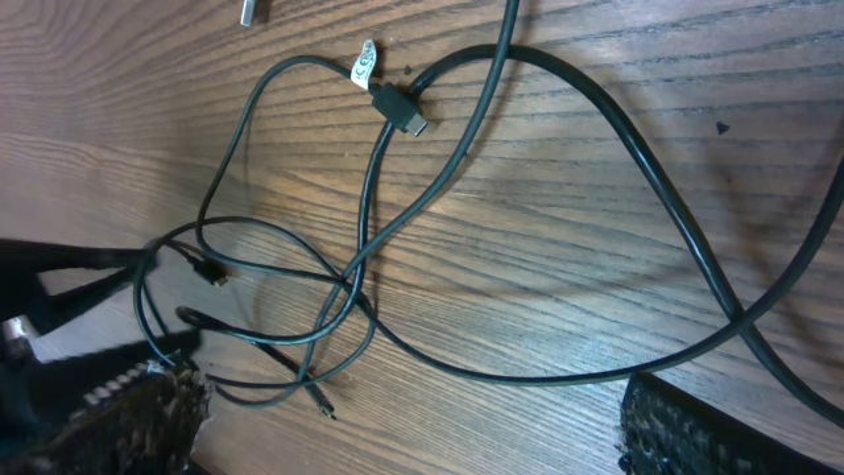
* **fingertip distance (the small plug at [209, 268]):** 27 cm
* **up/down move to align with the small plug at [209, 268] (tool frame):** down by 8 cm
